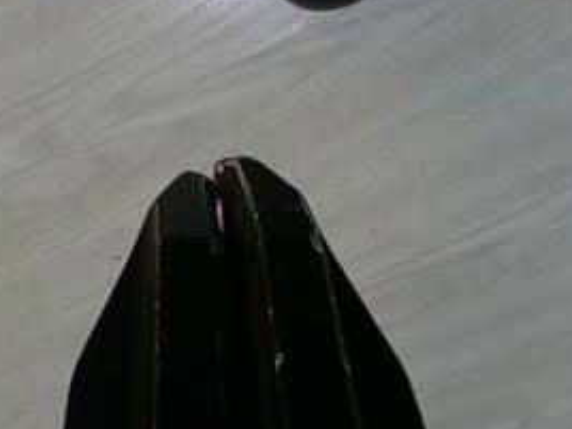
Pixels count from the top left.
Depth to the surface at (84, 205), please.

481 millimetres

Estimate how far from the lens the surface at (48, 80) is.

440 millimetres

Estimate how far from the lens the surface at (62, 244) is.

491 millimetres

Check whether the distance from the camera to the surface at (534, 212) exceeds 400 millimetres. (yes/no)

Yes

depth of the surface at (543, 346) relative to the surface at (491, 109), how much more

89 millimetres

